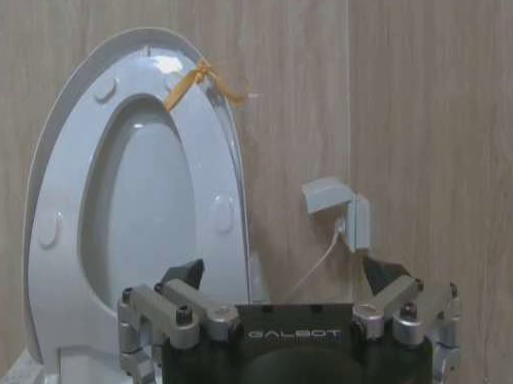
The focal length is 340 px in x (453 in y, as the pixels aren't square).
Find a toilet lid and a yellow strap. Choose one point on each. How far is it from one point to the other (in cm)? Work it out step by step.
Toilet lid: pixel (135, 195), depth ≈ 62.6 cm
Yellow strap: pixel (203, 69), depth ≈ 60.6 cm
Gap across the image ≈ 21.6 cm
Depth gap = 62.6 − 60.6 = 2.0 cm
Straight-line distance = √(gap across the image² + depth gap²) = √(21.6² + 2.0²) = 21.7 cm
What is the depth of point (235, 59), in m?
0.905
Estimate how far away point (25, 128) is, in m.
0.891
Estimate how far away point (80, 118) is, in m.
0.594
